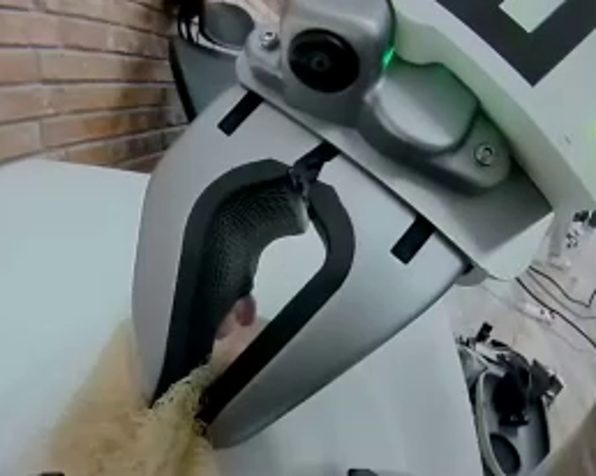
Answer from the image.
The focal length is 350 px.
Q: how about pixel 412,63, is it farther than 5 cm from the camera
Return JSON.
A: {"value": true}
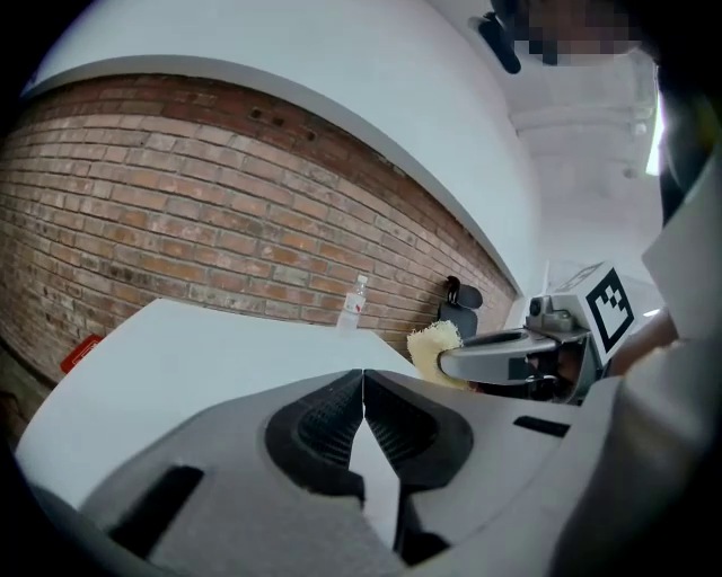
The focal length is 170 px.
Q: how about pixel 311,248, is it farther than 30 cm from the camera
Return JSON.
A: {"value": true}
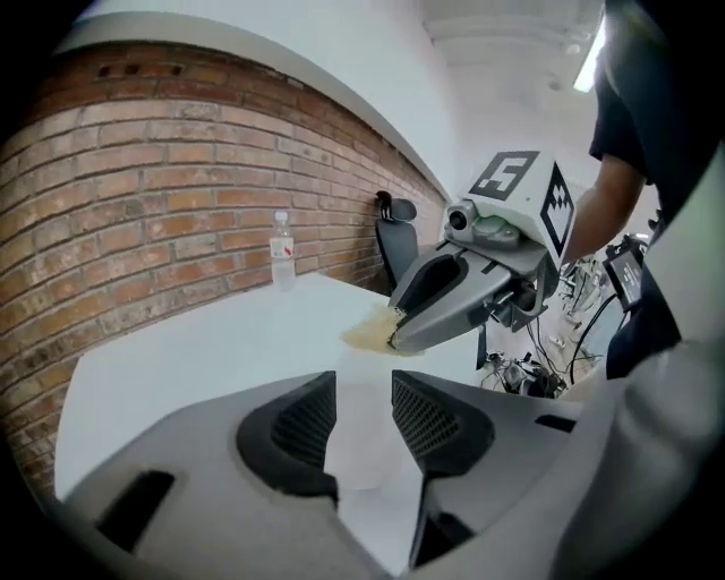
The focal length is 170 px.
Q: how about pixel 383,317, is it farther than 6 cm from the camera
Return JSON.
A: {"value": true}
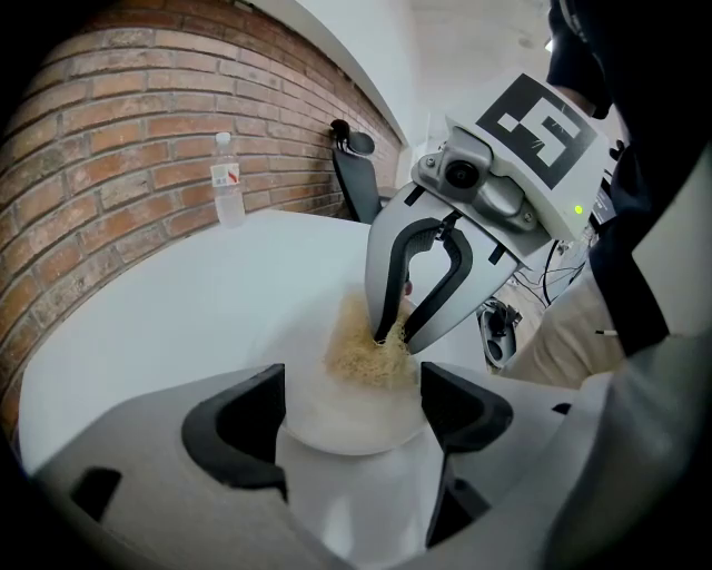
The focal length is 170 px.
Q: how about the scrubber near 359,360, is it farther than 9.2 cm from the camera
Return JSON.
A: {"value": true}
